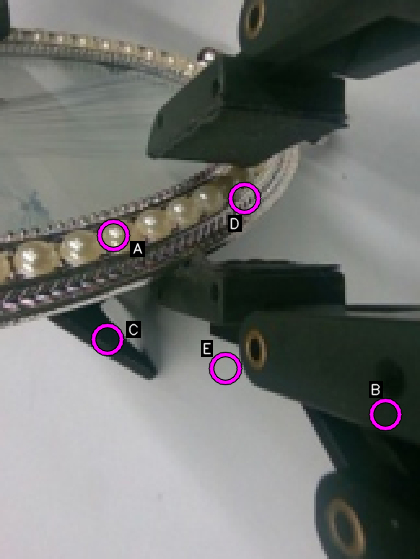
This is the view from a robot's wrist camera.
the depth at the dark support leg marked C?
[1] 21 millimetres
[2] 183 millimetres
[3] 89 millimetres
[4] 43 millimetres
[2] 183 millimetres
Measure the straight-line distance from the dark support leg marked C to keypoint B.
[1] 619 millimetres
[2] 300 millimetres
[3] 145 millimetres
[3] 145 millimetres
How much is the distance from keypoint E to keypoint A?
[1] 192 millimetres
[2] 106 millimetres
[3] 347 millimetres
[2] 106 millimetres
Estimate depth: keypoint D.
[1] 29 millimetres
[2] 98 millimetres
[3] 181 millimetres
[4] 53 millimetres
[2] 98 millimetres
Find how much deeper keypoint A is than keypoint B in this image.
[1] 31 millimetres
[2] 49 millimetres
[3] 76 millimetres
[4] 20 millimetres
[1] 31 millimetres
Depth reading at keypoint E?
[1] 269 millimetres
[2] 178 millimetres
[2] 178 millimetres
